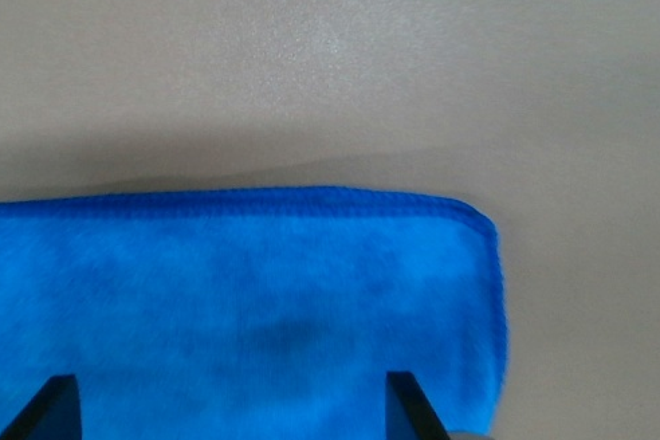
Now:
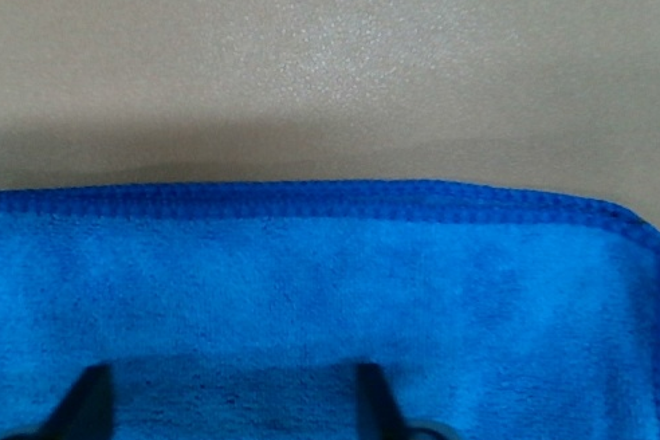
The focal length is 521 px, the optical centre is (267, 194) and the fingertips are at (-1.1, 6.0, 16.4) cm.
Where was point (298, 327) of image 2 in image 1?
[234, 298]
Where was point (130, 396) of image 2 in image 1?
[111, 353]
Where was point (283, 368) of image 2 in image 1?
[225, 329]
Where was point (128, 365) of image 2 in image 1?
[108, 330]
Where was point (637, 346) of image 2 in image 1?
[483, 305]
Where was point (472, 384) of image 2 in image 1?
[367, 338]
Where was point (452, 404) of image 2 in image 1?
[352, 353]
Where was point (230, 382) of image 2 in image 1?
[186, 340]
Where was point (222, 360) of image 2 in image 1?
[178, 323]
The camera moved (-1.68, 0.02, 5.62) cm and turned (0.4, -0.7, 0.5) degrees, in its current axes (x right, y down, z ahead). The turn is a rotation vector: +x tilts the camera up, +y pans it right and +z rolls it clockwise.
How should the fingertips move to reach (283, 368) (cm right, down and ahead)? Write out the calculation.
In image 1: (225, 329)
Lens distortion: small
Without the rotation = (225, 329) rotated by (-0.4, 0.7, -0.5) degrees = (233, 333)
Parallax in x = 233 - 283 = -50 px
Pixels from centre = 233 - 267 = -34 px
Depth = (focal length · move right - pixels from centre · move ahead) / parallax = (521 · (-1.68) - (-34) · 5.62) / (-50) = (-875.28 - (-191.08)) / (-50) = -684.2 / (-50) = 13.7 cm
Right of the camera = (x - centre x) · depth / focal length = (283 - 267) · 13.7 / 521 = 0.4 cm
Down from the camera = (y - centre y) · depth / focal length = (368 - 194) · 13.7 / 521 = 4.6 cm
Offset = (right, down, depth) - fingertips = (0.4, 4.6, 13.7) - (-1.1, 6.0, 16.4) = (1.5, -1.4, -2.7) cm
Would closing now pinch that exact spot? maybe
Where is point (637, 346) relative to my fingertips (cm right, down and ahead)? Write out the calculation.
In image 1: (483, 305)
Lens distortion: small
Without the rotation = (483, 305) rotated by (-0.4, 0.7, -0.5) degrees = (492, 307)
Parallax in x = 492 - 637 = -145 px
Pixels from centre = 492 - 267 = 225 px
Depth = (focal length · move right - pixels from centre · move ahead) / parallax = (521 · (-1.68) - 225 · 5.62) / (-145) = (-875.28 - 1264.5) / (-145) = -2139.78 / (-145) = 14.8 cm
Right of the camera ≈ 10.7 cm
Down from the camera ≈ 4.4 cm
Offset = (right, down, depth) - fingertips = (10.7, 4.4, 14.8) - (-1.1, 6.0, 16.4) = (11.8, -1.6, -1.6) cm
Would closing now pinch that exact spot? no
